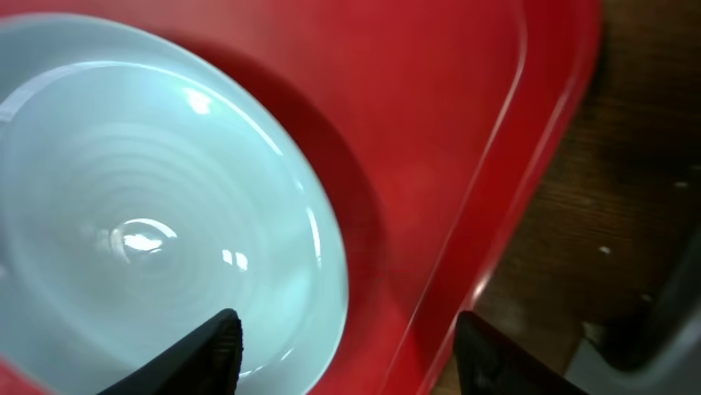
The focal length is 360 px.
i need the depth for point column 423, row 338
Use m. 0.157 m
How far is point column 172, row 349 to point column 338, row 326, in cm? 8.8 cm
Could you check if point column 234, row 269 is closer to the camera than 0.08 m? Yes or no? no
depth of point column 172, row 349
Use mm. 69 mm
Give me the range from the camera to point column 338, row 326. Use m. 0.148 m
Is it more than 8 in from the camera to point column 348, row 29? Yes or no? no
